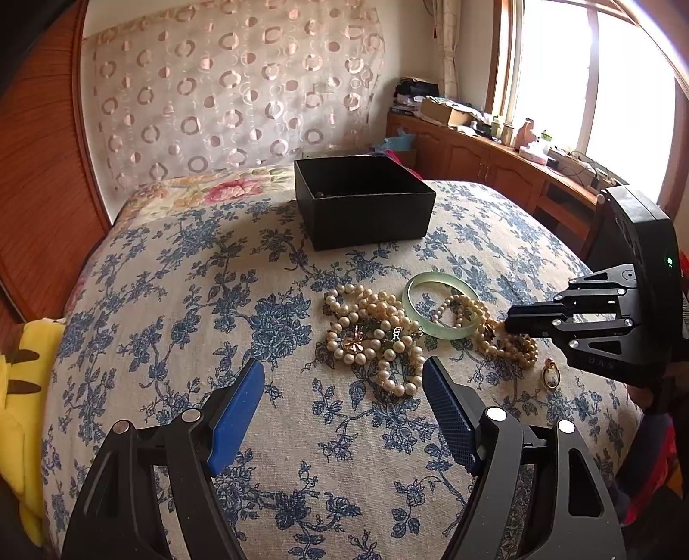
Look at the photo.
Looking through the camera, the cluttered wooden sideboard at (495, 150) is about 115 centimetres away.
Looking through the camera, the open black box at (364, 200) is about 23 centimetres away.
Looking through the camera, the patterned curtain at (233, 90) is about 136 centimetres away.
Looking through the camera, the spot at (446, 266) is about 25 centimetres away.
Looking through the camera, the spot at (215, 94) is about 133 centimetres away.
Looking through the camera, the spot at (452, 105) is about 134 centimetres away.
